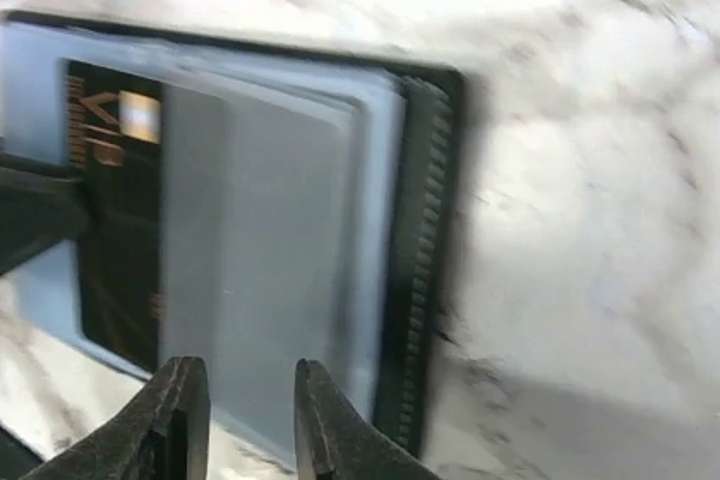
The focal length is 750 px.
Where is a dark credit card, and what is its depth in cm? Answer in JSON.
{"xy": [117, 96], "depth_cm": 18.6}
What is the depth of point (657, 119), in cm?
12.0
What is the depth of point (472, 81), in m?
0.139
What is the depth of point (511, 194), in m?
0.140
